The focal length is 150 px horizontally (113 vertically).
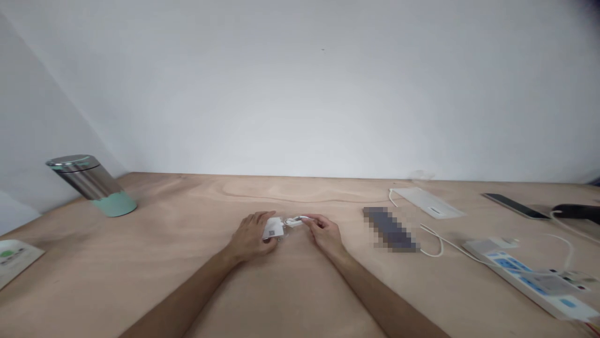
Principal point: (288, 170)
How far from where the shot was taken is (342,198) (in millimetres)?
561

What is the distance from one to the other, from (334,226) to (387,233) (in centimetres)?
18.9

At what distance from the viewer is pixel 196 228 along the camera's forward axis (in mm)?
400

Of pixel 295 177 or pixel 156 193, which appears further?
pixel 295 177

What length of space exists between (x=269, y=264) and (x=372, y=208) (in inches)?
15.03

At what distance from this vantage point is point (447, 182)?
741 millimetres

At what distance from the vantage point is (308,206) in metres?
0.506

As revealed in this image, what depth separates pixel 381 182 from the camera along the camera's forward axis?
0.715 meters

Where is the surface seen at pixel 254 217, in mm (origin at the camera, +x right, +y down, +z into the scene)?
(-84, 157, 368)

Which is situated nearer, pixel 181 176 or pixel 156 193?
pixel 156 193

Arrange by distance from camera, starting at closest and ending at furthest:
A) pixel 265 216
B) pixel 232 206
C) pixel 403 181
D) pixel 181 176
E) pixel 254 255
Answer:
pixel 254 255, pixel 265 216, pixel 232 206, pixel 181 176, pixel 403 181

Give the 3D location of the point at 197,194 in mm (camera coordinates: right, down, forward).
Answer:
(-317, 116, 517)

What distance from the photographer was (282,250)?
0.348 metres

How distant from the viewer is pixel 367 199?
0.573 meters

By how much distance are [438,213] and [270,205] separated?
0.602m

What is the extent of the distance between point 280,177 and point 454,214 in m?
0.674

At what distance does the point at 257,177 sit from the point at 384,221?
530 millimetres

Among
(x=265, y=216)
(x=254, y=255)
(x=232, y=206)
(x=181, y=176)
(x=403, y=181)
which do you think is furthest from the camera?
(x=403, y=181)

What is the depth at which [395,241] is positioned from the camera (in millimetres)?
400

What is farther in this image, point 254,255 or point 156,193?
point 156,193

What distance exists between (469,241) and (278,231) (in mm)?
553

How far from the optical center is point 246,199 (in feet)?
1.678

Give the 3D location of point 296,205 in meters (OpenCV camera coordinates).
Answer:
(0.027, 0.161, 0.505)
